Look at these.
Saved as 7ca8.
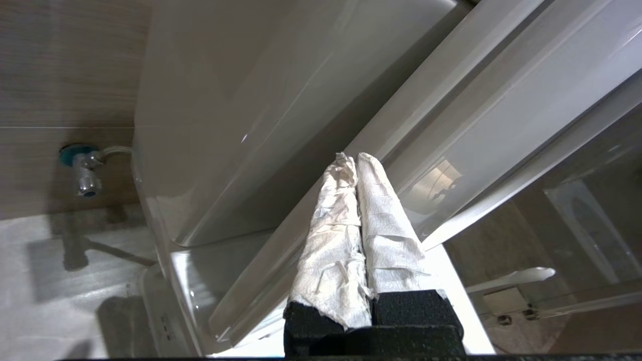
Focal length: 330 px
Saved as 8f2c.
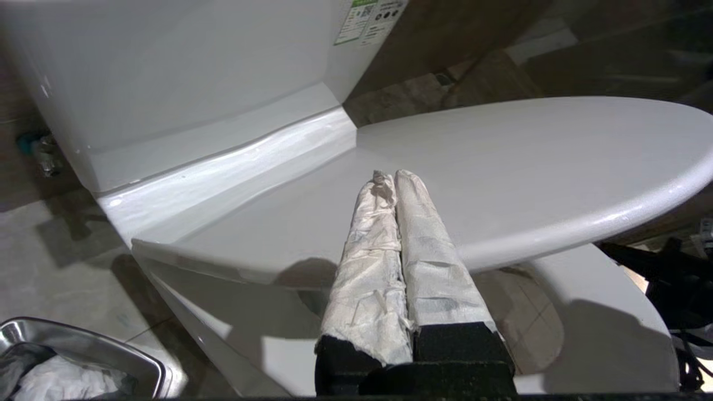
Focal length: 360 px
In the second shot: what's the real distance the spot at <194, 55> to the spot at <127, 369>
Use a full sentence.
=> A straight line from the spot at <194, 55> to the spot at <127, 369> would be 45.0cm long.
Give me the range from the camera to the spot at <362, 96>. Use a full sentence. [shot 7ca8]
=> The range from the camera to the spot at <362, 96> is 15.5cm.
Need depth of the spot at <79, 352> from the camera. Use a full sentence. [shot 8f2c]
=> In camera coordinates, the spot at <79, 352> has a depth of 49.6cm.
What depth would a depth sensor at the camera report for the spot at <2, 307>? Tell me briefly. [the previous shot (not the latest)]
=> Measured from the camera, the spot at <2, 307> is 53.3cm away.
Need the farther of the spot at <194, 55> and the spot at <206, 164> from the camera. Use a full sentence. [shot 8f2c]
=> Comparing how far the spot at <194, 55> and the spot at <206, 164> are from the camera, the farther is the spot at <206, 164>.
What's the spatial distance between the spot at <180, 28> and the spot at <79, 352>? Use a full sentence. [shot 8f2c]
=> A straight line from the spot at <180, 28> to the spot at <79, 352> would be 46.8cm long.
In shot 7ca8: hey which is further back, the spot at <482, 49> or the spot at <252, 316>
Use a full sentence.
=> Comparing the spot at <482, 49> with the spot at <252, 316>, the object at greater depth is the spot at <252, 316>.
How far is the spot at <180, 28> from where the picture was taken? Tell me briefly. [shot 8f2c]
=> The spot at <180, 28> is at a depth of 29.8cm.
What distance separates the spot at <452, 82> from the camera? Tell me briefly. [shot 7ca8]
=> The depth of the spot at <452, 82> is 12.3cm.
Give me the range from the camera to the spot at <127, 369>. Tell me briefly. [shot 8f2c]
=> The spot at <127, 369> sits 51.1cm from the camera.
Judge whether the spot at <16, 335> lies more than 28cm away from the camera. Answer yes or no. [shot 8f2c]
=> Yes.
